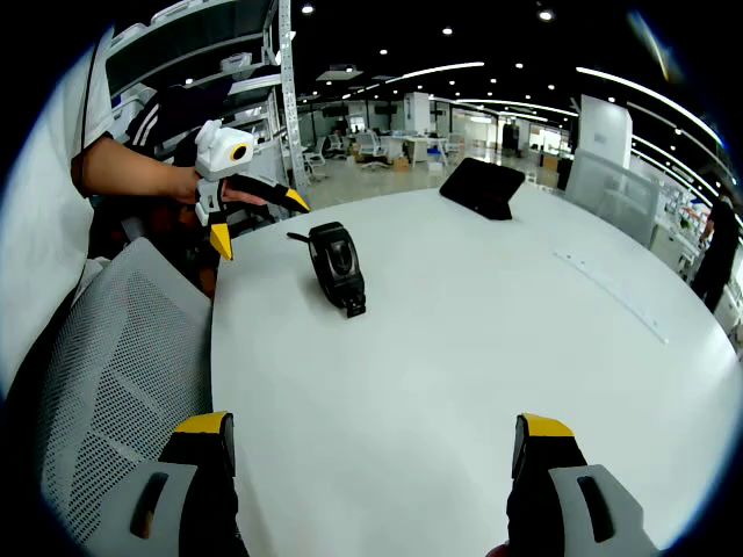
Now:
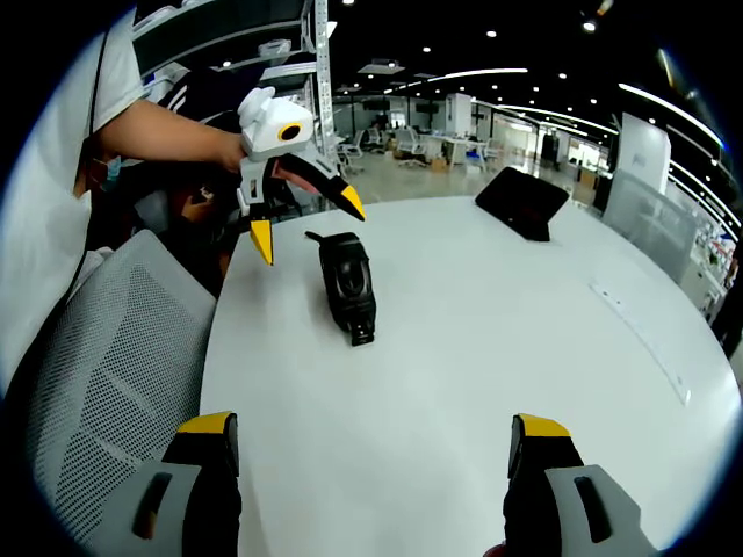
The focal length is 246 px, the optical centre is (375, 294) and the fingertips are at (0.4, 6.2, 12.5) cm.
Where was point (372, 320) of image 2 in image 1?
[362, 293]
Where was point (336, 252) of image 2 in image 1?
[324, 238]
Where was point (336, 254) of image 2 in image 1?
[324, 240]
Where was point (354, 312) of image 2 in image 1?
[346, 288]
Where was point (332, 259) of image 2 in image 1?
[322, 244]
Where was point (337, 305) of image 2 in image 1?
[330, 284]
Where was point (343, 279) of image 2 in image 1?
[334, 257]
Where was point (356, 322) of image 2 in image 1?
[349, 296]
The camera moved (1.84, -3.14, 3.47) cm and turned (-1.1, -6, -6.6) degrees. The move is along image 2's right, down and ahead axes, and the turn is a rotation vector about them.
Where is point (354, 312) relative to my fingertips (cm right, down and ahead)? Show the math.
Same point in image 1: (346, 288)
Lens distortion: small
With the camera's turn undone = (346, 288) rotated by (1.1, 6, 6.6) degrees = (373, 282)
Shift in y = 282 - 312 = -30 px
Pixels from centre = 282 - 294 = -12 px
Depth = (focal length * move down - pixels from centre * move ahead) / shift = (246 * (-3.14) - (-12) * 3.47) / (-30) = (-772.44 - (-41.64)) / (-30) = -730.8 / (-30) = 24.4 cm
Right of the camera = (x - centre x) * depth / focal length = (354 - 375) * 24.4 / 246 = -2.1 cm
Down from the camera = (y - centre y) * depth / focal length = (312 - 294) * 24.4 / 246 = 1.8 cm
From the fingertips = (right, down, depth) - fingertips = (-2.1, 1.8, 24.4) - (0.4, 6.2, 12.5) = (-2.5, -4.4, 11.9) cm
Would closing now pinch that exact spot? no
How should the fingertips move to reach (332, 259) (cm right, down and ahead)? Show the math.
Same point in image 1: (322, 244)
Lens distortion: small
With the camera's turn undone = (322, 244) rotated by (1.1, 6, 6.6) degrees = (354, 236)
Shift in y = 236 - 259 = -23 px
Pixels from centre = 236 - 294 = -58 px
Depth = (focal length * move down - pixels from centre * move ahead) / shift = (246 * (-3.14) - (-58) * 3.47) / (-23) = (-772.44 - (-201.26)) / (-23) = -571.18 / (-23) = 24.8 cm
Right of the camera = (x - centre x) * depth / focal length = (332 - 375) * 24.8 / 246 = -4.3 cm
Down from the camera = (y - centre y) * depth / focal length = (259 - 294) * 24.8 / 246 = -3.5 cm
From the fingertips = (right, down, depth) - fingertips = (-4.3, -3.5, 24.8) - (0.4, 6.2, 12.5) = (-4.7, -9.7, 12.3) cm
Would closing now pinch that exact spot? no
